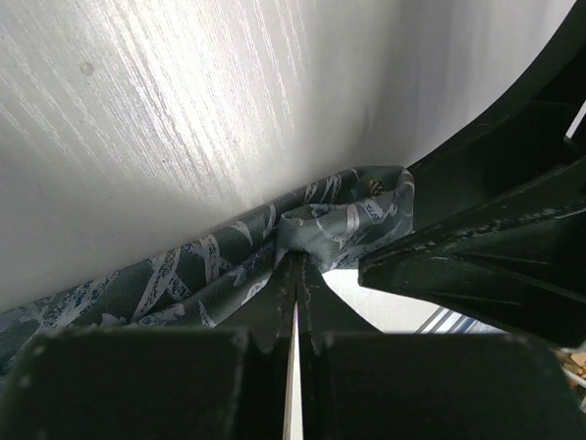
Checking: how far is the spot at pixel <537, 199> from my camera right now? About 0.109 m.
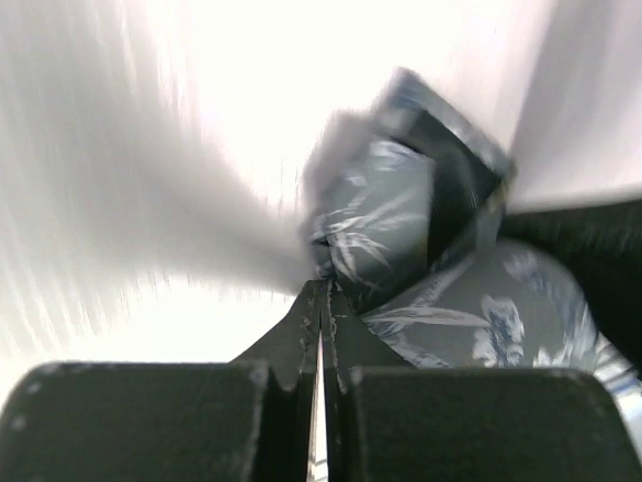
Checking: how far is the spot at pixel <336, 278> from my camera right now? About 0.144 m.
